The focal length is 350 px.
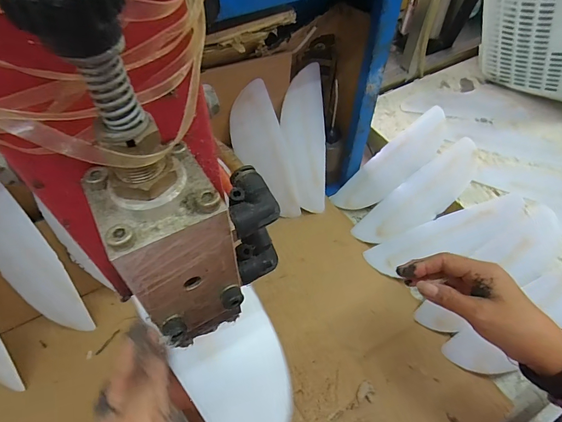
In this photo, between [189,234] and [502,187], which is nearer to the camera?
[189,234]

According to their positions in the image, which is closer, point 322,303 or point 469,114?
point 322,303

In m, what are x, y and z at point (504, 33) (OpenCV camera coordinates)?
(0.376, -0.299, 0.591)

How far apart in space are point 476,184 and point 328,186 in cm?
22.7

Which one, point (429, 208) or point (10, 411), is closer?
point (10, 411)

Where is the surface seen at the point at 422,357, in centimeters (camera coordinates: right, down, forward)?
(17.6, 18.1, 43.6)

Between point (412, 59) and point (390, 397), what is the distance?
576 millimetres

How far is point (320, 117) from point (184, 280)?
1.452 ft

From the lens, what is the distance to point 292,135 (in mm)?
505

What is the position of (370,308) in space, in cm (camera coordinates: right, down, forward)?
(12.2, 13.3, 48.0)

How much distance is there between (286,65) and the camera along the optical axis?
44.7 centimetres

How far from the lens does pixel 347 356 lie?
436mm

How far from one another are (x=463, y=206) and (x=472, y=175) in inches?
2.08

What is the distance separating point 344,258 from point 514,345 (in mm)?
251

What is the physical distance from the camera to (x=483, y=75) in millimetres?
691

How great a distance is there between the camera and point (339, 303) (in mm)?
487

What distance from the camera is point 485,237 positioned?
48.5 centimetres

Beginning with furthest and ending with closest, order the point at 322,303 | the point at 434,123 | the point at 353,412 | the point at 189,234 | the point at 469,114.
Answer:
the point at 469,114 > the point at 434,123 > the point at 322,303 > the point at 353,412 > the point at 189,234

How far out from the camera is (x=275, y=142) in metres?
0.494

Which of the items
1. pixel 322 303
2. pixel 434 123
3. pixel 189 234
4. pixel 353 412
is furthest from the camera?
pixel 434 123

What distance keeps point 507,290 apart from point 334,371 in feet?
0.701

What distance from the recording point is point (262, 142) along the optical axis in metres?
0.489

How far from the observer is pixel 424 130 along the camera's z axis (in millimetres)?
552
